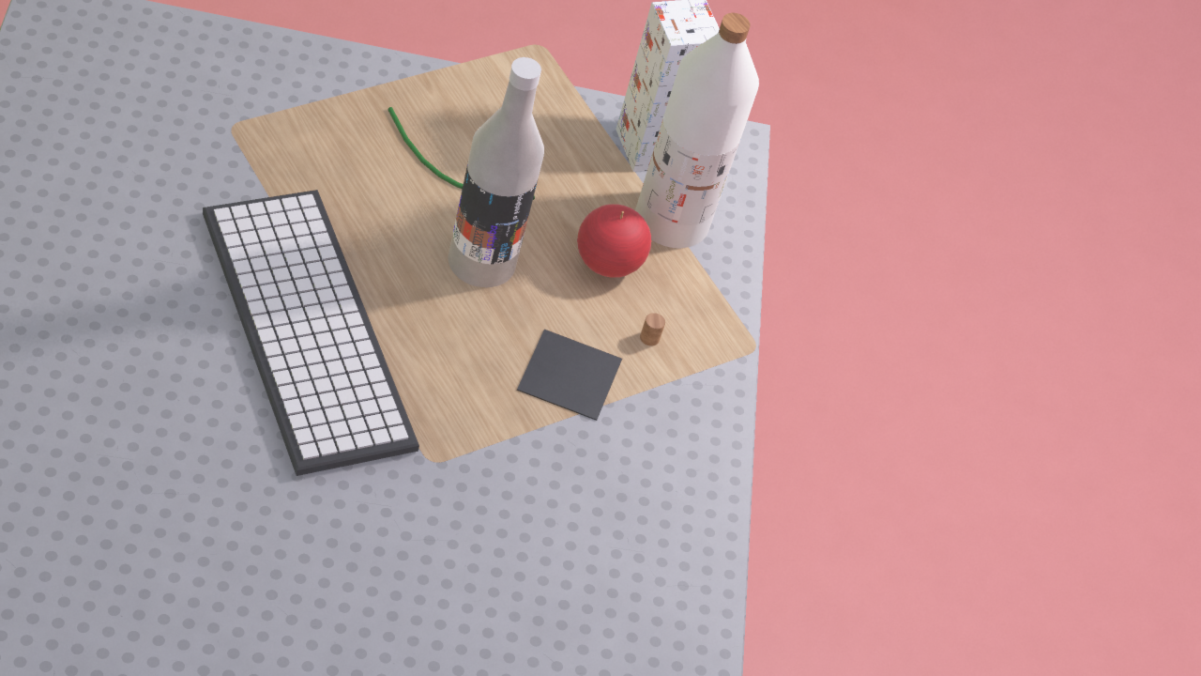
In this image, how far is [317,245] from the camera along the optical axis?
2.397 metres

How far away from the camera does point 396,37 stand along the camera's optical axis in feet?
12.393

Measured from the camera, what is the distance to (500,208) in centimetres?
232.7

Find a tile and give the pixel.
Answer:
(570, 375)

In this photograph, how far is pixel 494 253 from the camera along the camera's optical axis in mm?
2384

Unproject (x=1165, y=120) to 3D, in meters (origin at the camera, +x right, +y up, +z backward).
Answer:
(1.029, 0.395, -4.023)

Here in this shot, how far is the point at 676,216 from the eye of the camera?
8.127 ft

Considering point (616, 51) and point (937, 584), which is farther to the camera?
point (616, 51)

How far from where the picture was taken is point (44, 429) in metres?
2.203

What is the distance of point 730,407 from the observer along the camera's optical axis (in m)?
2.388

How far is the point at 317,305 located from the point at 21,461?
355 mm

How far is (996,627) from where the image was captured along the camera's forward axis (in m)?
3.249

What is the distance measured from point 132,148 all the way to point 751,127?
0.733 metres

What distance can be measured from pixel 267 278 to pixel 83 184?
0.785 ft

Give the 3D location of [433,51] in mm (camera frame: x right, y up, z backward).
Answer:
(-286, 489, -3773)

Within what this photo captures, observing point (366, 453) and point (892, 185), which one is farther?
point (892, 185)

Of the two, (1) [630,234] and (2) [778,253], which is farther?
(2) [778,253]

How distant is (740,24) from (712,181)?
20.4cm
